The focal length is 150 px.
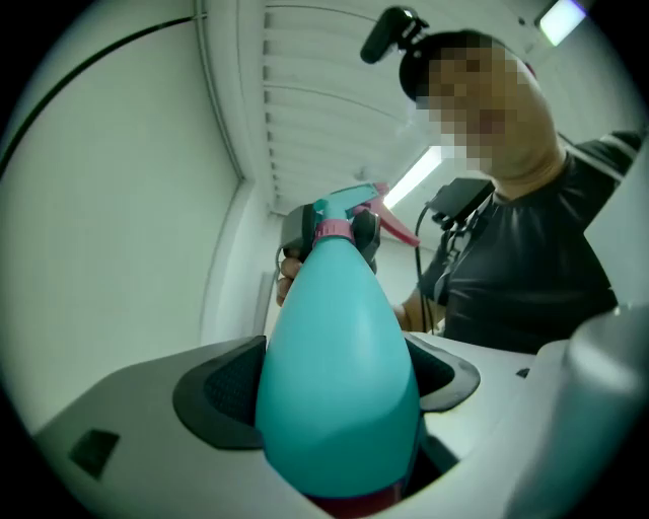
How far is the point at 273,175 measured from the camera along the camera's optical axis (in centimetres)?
207.1

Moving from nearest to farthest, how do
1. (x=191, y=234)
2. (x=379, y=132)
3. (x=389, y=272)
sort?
1. (x=191, y=234)
2. (x=379, y=132)
3. (x=389, y=272)

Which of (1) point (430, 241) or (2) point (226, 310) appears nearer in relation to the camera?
(2) point (226, 310)

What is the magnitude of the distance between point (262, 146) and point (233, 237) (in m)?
1.106

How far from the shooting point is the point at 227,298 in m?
1.559

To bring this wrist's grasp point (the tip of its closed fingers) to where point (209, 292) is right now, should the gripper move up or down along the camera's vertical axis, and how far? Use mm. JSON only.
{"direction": "down", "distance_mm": 295}

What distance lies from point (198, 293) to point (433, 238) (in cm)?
395.3

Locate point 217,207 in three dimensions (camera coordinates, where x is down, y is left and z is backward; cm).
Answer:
(-54.6, 116.7, -134.1)

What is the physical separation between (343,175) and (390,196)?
73.4 centimetres

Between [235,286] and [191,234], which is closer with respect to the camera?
[191,234]

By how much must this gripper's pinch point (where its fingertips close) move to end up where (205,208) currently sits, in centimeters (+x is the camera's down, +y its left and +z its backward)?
(-53.0, 115.9, -104.1)

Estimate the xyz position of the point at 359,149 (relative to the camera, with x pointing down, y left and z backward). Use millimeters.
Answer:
(-1261, -339, -1515)

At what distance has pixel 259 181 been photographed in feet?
5.893

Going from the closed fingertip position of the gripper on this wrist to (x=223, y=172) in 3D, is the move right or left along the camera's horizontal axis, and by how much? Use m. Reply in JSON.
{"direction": "left", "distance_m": 1.098}

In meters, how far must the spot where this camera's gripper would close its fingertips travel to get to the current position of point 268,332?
2.131

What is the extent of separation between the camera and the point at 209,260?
54.17 inches

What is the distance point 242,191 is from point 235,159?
400 mm

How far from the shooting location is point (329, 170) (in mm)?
1899

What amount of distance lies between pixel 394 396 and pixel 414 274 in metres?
3.443

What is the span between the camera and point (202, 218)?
44.81 inches

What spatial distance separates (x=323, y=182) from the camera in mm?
2139

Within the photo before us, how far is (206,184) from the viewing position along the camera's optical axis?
1072 millimetres

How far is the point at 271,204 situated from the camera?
2484 millimetres

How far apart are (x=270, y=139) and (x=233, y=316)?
2.278 meters

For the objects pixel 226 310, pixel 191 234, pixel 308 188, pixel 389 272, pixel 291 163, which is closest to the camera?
pixel 191 234

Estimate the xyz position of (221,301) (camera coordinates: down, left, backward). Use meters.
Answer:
(0.452, 1.162, -1.418)

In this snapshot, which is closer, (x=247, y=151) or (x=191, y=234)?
(x=191, y=234)
